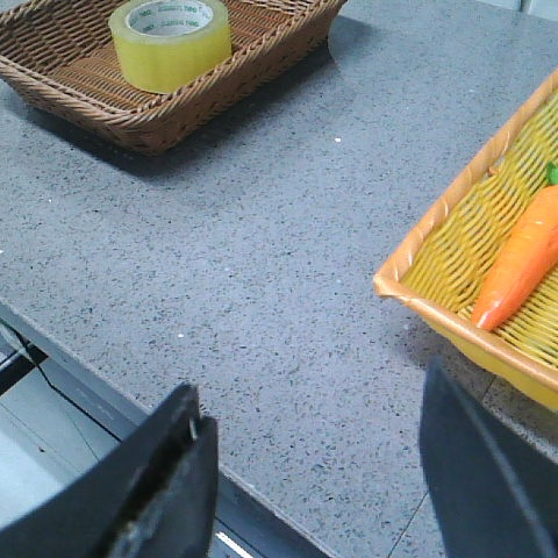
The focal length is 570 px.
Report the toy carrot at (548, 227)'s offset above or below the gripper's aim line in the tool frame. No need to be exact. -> 4 centimeters down
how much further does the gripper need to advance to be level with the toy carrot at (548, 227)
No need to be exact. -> 26 centimeters
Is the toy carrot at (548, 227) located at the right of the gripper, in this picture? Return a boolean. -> True
